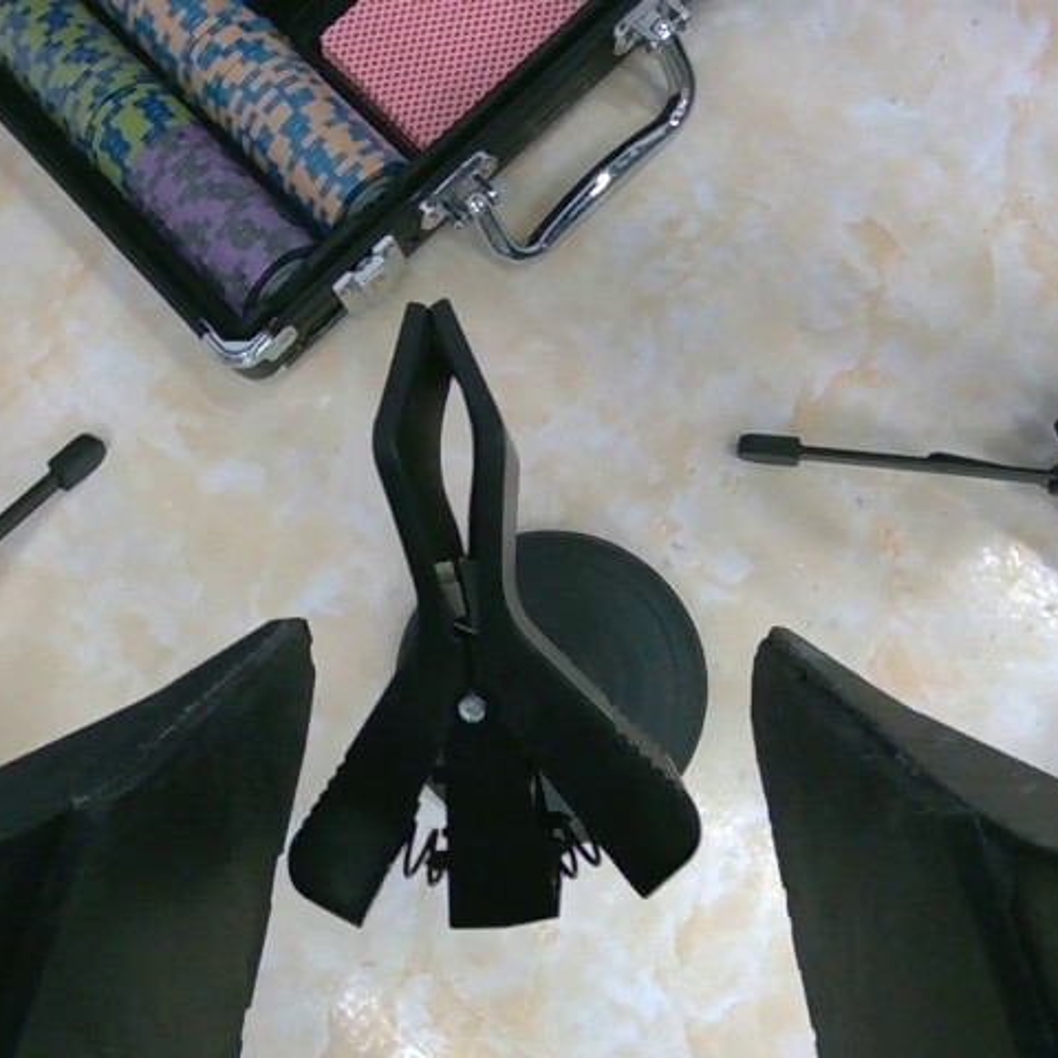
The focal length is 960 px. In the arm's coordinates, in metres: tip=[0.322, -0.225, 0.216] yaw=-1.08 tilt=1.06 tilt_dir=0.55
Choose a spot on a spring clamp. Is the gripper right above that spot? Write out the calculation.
Spring clamp: pixel (477, 640)
Where the gripper would land: (522, 652)
Error right in the picture ≈ -0.002 m
Error up in the picture ≈ 0.000 m
Picture right, in the arm's axes = (cos(yaw), sin(yaw)) = (cos(-1.08), sin(-1.08)) = (0.471, -0.882)
Picture up, in the arm's axes = (-sin(yaw), cos(yaw)) = (0.882, 0.471)
Move = error right * picture right + error up * picture up = -0.002 * (0.471, -0.882) + 0.000 * (0.882, 0.471) = (-0.001, 0.002) m
New position = tip + move = (0.322, -0.225) + (-0.001, 0.002) = (0.321, -0.223) m
Length of the move = sqrt((-0.001)^2 + 0.002^2) = 0.002 m
Lined up (within 0.02 m)? 0.002 < 0.02, so yes
